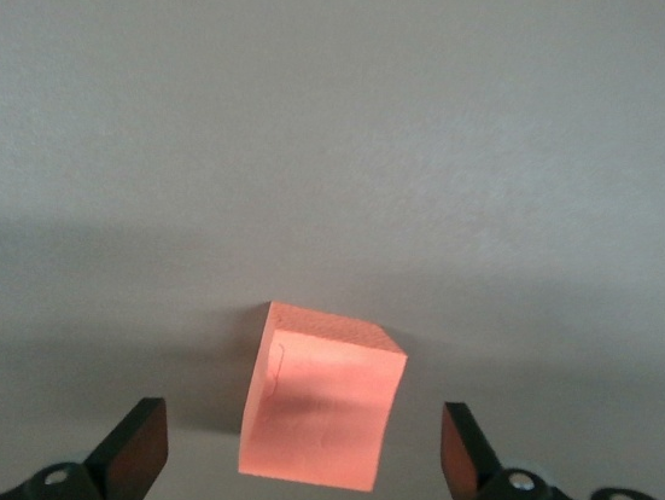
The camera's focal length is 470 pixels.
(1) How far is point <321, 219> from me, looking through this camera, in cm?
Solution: 24.4 centimetres
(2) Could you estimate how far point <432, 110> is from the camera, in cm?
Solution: 24.7 centimetres
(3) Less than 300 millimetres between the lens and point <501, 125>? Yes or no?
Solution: Yes
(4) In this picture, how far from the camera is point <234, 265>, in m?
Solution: 0.240 metres
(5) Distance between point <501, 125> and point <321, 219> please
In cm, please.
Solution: 11.1 centimetres
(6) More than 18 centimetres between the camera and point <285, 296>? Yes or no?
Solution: Yes
